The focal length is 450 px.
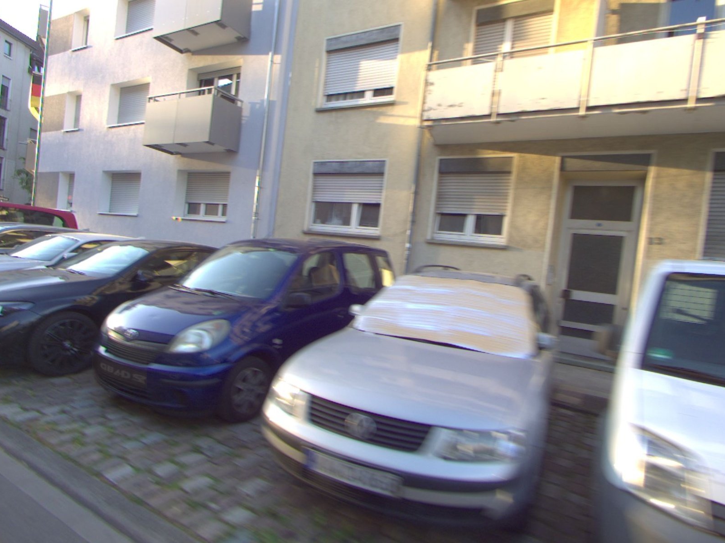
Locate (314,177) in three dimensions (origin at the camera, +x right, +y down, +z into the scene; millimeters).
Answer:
(-1132, -2149, 10705)

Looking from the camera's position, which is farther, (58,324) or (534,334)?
(58,324)

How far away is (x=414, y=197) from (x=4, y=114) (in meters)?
47.2

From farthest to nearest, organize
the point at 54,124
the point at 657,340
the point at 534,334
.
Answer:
the point at 54,124 > the point at 534,334 > the point at 657,340

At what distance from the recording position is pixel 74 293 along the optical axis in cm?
473

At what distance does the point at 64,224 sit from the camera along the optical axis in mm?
11568

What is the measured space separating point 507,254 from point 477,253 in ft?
1.80

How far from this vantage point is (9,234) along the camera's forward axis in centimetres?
899

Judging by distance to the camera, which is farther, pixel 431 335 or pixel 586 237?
pixel 586 237

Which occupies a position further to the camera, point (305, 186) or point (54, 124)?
point (54, 124)

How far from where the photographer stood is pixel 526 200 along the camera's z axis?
8064 mm

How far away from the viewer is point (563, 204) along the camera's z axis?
8.23m

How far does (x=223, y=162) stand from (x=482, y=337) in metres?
10.5

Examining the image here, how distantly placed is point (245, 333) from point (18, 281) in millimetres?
2831

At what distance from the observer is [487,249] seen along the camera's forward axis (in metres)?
8.40

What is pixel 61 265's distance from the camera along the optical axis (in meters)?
6.03

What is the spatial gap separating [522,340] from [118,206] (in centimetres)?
1532

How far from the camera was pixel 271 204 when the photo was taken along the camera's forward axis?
36.9 ft

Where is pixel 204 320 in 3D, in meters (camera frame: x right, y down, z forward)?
(-1.33, 0.40, 3.76)

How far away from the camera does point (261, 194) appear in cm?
1121

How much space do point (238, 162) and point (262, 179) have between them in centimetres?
108

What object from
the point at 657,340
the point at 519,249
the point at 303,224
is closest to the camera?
the point at 657,340

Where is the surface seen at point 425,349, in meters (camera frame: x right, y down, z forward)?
(0.43, 0.52, 3.05)
